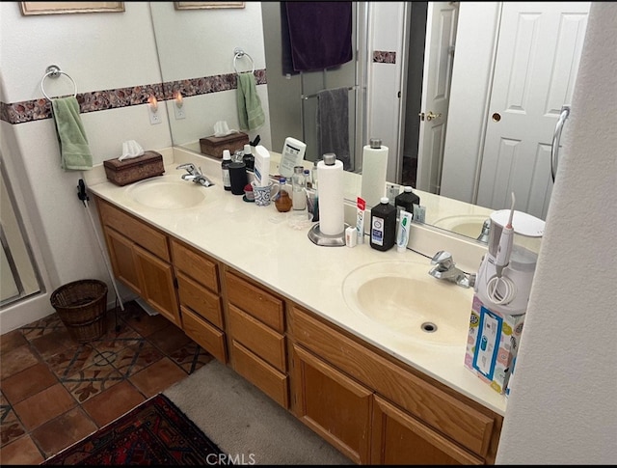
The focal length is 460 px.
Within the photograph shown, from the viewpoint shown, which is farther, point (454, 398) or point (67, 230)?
point (67, 230)

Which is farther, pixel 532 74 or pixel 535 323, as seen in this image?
pixel 532 74

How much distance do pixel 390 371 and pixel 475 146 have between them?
0.73 metres

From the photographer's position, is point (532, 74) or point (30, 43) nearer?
point (532, 74)

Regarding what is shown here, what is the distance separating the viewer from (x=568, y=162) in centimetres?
60

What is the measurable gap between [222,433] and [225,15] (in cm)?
154

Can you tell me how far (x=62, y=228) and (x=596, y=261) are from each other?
93.9 inches

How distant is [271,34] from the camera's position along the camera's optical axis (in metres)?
1.79

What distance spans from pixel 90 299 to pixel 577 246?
2441 mm

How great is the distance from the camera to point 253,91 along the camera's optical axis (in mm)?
2072

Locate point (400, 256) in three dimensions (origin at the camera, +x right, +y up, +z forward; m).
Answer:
(0.31, -0.08, 1.54)

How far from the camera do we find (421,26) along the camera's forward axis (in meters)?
1.35

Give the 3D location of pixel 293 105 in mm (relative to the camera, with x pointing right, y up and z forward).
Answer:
(-61, 523, 1857)

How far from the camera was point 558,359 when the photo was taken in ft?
2.22

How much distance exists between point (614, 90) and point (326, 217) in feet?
3.72

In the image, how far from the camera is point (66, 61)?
2.08 meters

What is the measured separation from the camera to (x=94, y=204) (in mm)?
2393

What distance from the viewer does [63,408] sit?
1.93 meters

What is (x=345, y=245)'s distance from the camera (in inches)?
64.0

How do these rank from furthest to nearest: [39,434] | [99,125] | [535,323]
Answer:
[99,125] > [39,434] > [535,323]

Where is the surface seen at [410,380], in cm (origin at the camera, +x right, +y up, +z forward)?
(25, -37, 114)

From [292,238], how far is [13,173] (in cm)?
152

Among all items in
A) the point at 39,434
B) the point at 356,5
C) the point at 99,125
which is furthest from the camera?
the point at 99,125
